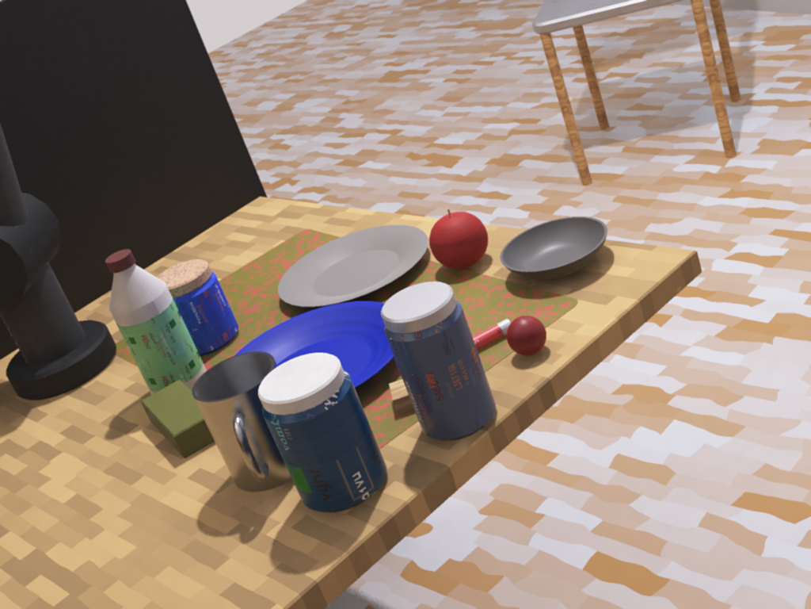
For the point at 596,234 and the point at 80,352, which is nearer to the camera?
the point at 596,234

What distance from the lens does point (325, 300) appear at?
145.7 cm

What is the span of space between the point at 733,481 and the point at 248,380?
1100 millimetres

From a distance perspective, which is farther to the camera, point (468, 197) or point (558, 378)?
point (468, 197)

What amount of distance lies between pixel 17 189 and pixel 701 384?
1352mm

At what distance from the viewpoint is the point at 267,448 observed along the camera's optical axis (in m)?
1.135

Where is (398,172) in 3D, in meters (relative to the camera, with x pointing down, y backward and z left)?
(-0.414, -3.817, 0.021)

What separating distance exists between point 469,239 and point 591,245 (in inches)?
5.50

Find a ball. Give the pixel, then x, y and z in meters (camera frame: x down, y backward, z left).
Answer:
(526,335), at (0.031, -1.189, -0.118)

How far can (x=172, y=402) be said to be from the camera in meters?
1.312

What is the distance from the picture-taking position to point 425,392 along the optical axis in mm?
1098

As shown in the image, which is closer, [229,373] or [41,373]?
[229,373]

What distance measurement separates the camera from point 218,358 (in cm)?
143.9

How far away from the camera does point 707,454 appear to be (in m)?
2.098

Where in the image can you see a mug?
(241, 420)

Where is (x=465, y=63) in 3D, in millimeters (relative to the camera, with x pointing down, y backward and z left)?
(-916, -4621, -227)

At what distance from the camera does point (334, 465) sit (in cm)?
105.6

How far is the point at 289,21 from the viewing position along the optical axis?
20.678 feet

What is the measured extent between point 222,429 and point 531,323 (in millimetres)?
316
